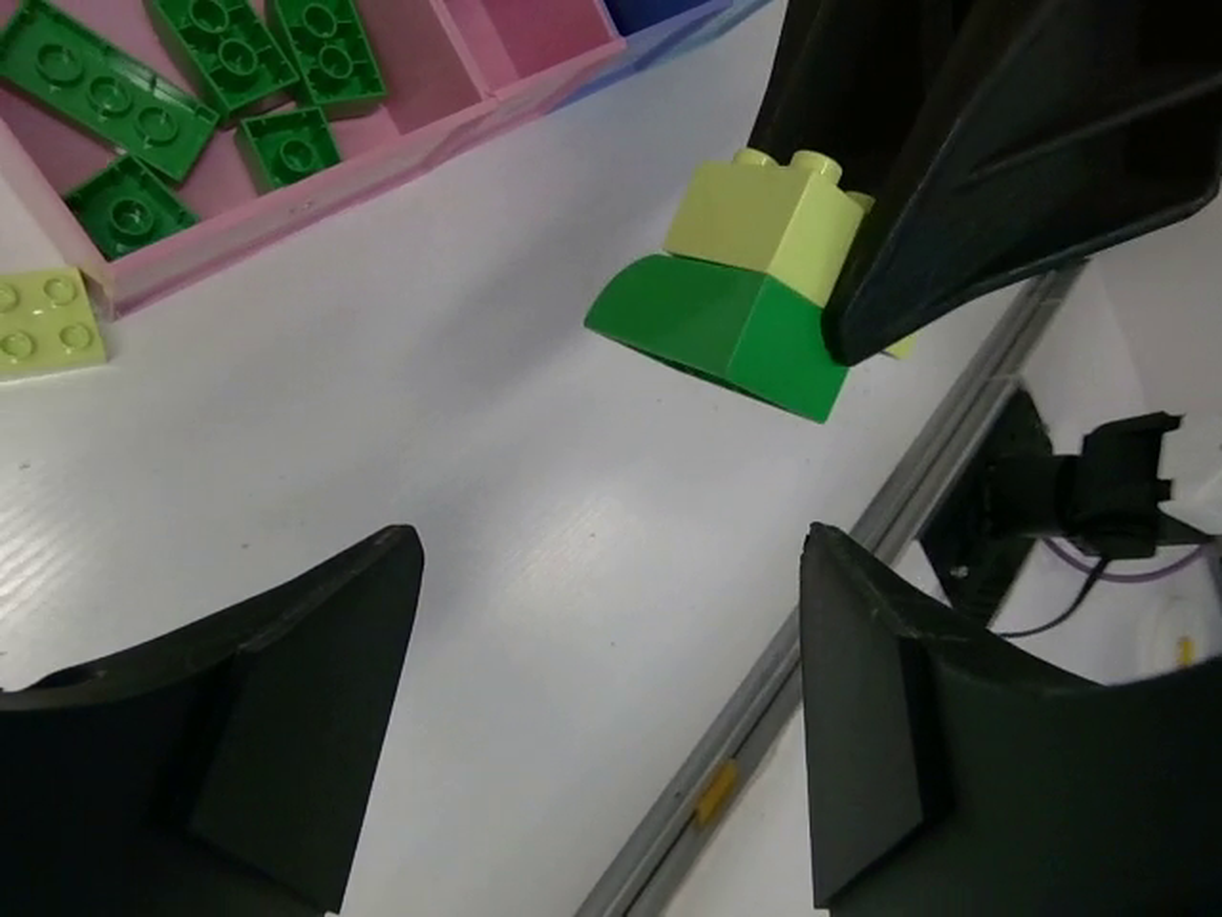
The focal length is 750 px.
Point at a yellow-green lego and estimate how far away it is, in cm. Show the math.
Position in the image: (48, 325)
Edge pixels: (42, 273), (54, 371)
Apparent span = sqrt((54 - 42)**2 + (371 - 273)**2) = 99 px
Real span ~ 3.2 cm
Distance from the camera = focal length * real span / apparent span = 750 * 3.2 / 99 = 24.2 cm
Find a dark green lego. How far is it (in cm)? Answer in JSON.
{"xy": [52, 58], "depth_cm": 25.5}
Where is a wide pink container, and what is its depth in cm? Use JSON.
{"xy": [472, 67], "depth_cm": 28.2}
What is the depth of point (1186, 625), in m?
0.822
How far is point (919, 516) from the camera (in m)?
0.533
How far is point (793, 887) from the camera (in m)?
0.458
